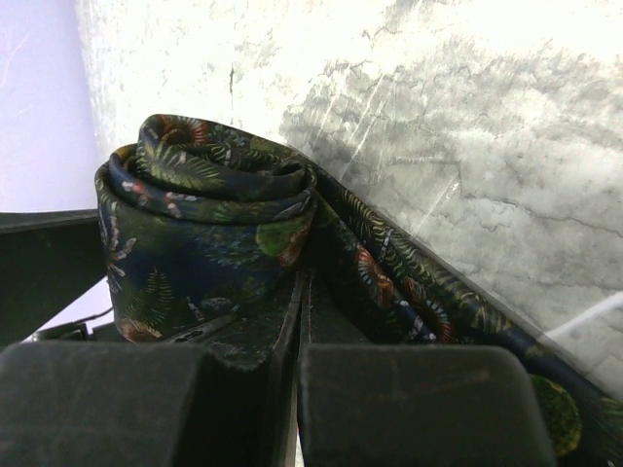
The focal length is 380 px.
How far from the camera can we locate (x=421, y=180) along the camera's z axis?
107 millimetres

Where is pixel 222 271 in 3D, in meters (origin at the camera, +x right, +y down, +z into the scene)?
(-0.029, 0.012, 0.116)

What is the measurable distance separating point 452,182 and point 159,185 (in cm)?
8.1

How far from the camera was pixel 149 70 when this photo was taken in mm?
298

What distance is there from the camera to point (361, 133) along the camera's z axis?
4.82 inches

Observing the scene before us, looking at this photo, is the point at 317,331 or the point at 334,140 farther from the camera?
the point at 334,140

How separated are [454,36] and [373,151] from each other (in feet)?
0.129

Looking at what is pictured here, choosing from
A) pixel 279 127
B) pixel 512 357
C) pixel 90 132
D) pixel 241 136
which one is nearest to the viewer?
pixel 512 357

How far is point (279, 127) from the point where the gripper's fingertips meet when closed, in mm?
64

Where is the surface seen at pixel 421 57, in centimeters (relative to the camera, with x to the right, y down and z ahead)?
(2.7, -4.5, 9.9)

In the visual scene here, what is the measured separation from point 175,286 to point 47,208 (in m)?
0.676

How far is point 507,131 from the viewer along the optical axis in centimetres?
8.5

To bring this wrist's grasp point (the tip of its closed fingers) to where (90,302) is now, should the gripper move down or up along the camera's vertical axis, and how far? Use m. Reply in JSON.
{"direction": "down", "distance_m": 0.122}

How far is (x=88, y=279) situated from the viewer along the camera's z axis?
0.487ft

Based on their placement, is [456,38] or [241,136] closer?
[456,38]

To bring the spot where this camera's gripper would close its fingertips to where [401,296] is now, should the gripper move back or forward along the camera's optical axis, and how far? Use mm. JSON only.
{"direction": "back", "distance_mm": 35}

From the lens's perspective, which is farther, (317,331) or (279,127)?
(279,127)

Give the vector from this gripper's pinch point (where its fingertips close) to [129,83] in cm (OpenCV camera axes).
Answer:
(-17.2, -15.8, 20.7)

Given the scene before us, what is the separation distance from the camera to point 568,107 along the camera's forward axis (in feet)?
0.245

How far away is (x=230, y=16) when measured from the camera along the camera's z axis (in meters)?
0.176

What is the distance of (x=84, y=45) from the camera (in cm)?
51.9

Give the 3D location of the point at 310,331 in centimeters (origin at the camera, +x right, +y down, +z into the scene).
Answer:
(-0.2, 2.3, 8.6)

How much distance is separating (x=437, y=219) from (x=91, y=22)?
518 mm

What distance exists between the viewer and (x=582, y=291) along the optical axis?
0.259 feet

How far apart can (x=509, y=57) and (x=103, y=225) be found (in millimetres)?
115

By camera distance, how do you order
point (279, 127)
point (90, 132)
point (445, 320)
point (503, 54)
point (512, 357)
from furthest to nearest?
point (90, 132) → point (279, 127) → point (445, 320) → point (503, 54) → point (512, 357)

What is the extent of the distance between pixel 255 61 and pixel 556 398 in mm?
160
